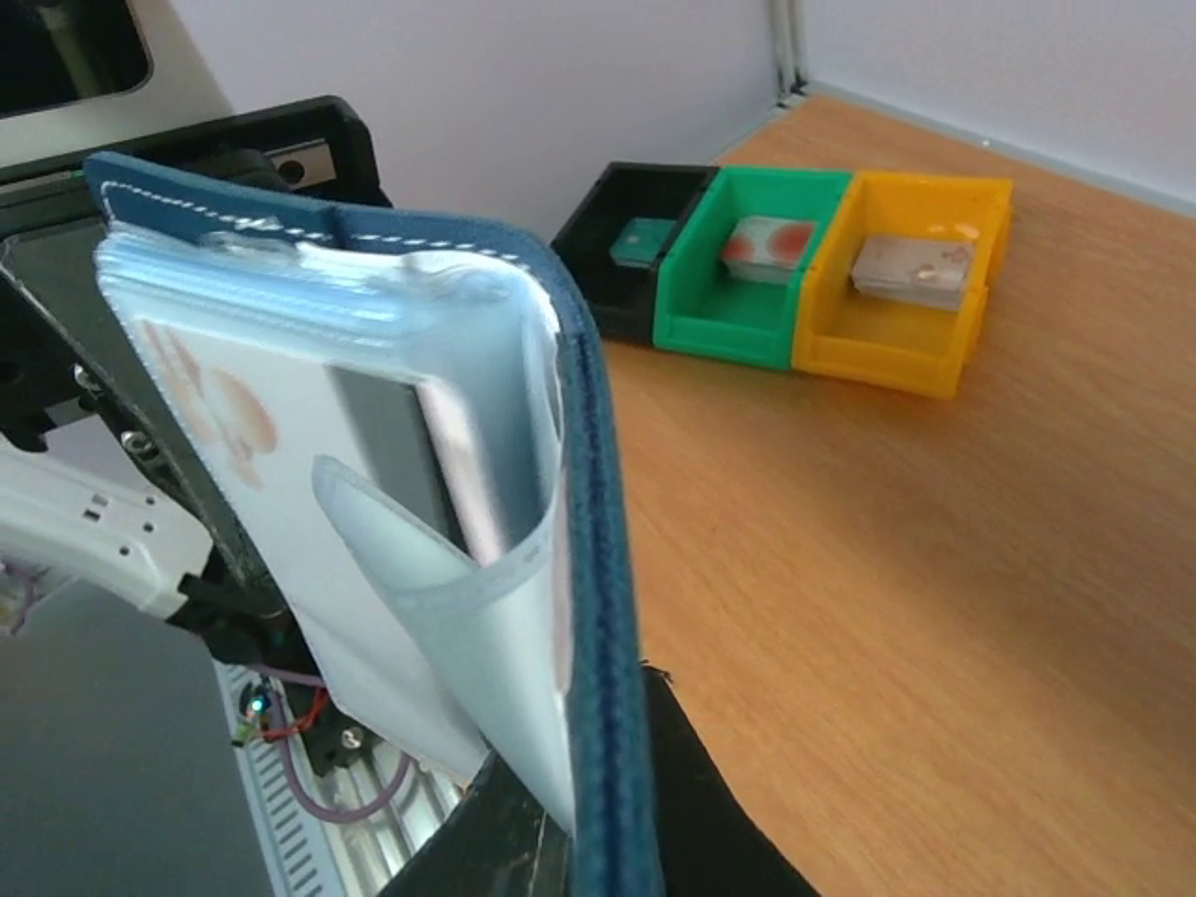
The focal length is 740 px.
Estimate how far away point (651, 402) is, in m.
0.631
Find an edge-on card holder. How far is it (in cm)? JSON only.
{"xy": [184, 206], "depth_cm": 8.6}
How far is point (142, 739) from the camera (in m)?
0.571
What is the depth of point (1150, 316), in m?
0.535
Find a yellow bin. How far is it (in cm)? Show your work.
Pixel: (853, 350)
Edge pixels: (816, 257), (988, 291)
Size in pixels = sqrt((988 - 816)^2 + (291 - 257)^2) = 175 px
Physical size: about 12.3 cm
Distance = focal length * physical size / size in pixels = 740 * 12.3 / 175 = 52.0 cm
